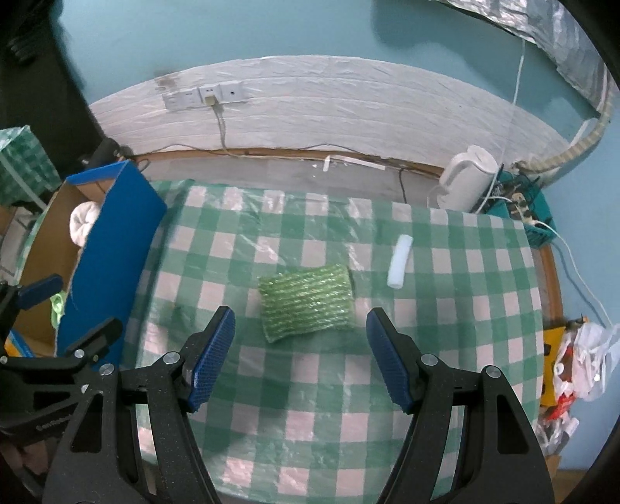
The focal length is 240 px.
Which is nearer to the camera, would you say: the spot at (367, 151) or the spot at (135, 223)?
the spot at (135, 223)
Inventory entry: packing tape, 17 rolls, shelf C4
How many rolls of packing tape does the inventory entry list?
The entry lists 17 rolls of packing tape.
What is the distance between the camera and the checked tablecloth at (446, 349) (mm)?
Close to 237 millimeters.
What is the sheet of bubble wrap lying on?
The bubble wrap is lying on the cloth that covers the table.
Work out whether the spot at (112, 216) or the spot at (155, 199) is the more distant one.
I'd go with the spot at (155, 199).
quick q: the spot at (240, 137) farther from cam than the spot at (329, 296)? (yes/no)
yes
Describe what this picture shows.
A robot gripper's two fingers reach over a table with a green and white checked cover, with a few items on it, a box at the left and a blue wall behind.
